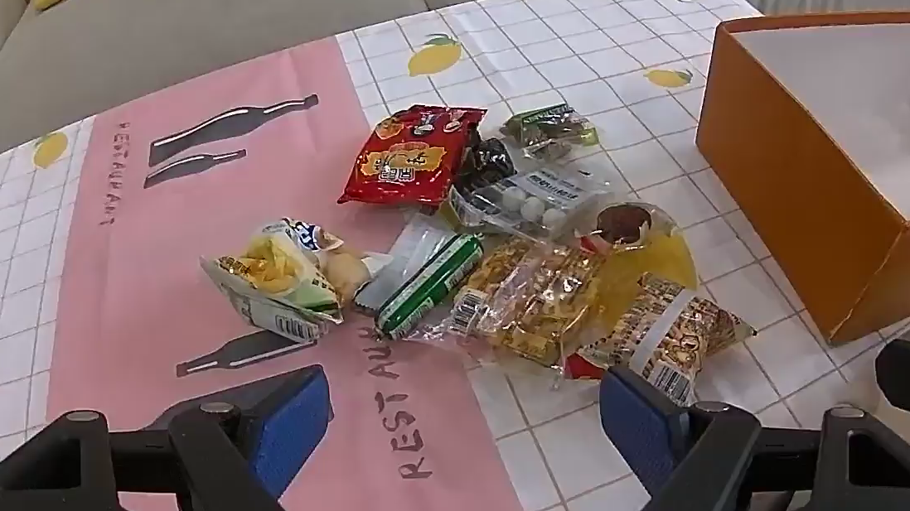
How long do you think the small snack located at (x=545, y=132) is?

6.1 centimetres or so.

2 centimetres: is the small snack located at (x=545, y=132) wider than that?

Yes.

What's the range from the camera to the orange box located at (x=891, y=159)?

Maybe 46.5 centimetres.

